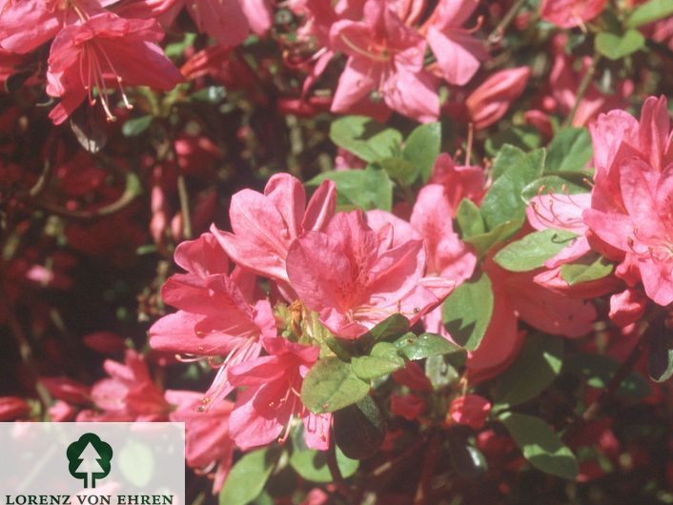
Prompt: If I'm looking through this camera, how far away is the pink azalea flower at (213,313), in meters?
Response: Maybe 0.403 m.

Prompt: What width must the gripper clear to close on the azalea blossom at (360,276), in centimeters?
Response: Maybe 4.8 cm.

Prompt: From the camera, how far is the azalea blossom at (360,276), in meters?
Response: Maybe 0.400 m.

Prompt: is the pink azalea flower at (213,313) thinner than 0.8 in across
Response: No

